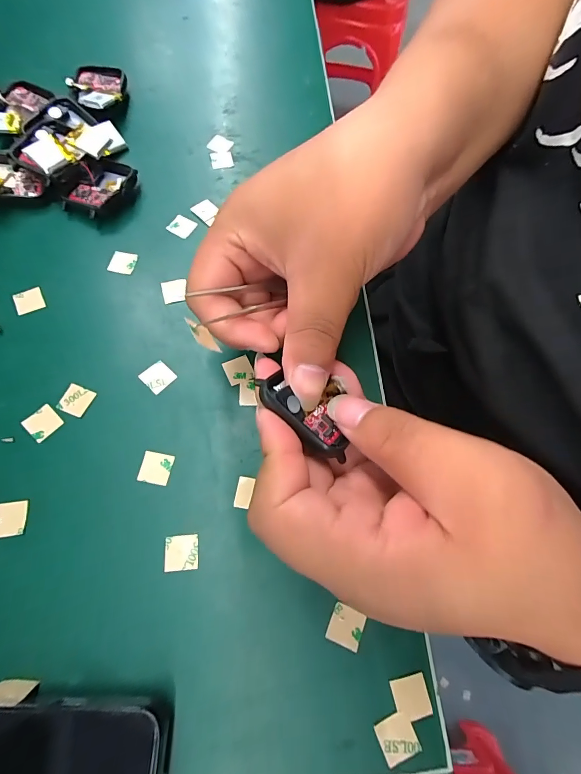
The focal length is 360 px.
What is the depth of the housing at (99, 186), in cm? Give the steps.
Opposite edges: (60, 189), (139, 189)
True size ≈ 5.2 cm
Apparent size = 139 − 60 = 79 px
Depth = focal length × true size / apparent size = 360 × 5.2 / 79 = 23.7 cm
